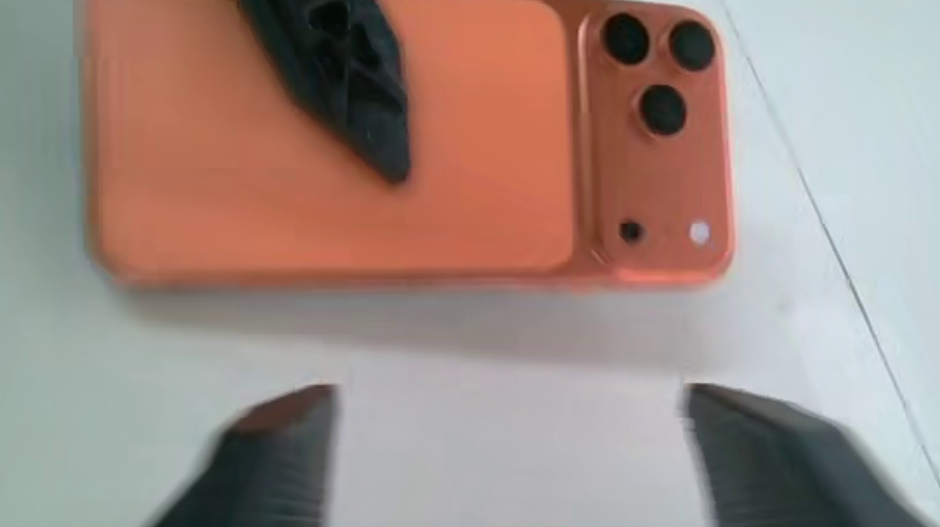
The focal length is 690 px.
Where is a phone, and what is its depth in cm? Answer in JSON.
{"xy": [567, 115], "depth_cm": 16.9}
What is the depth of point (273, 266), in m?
0.148
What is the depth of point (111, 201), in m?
0.140
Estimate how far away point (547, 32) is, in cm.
16.7
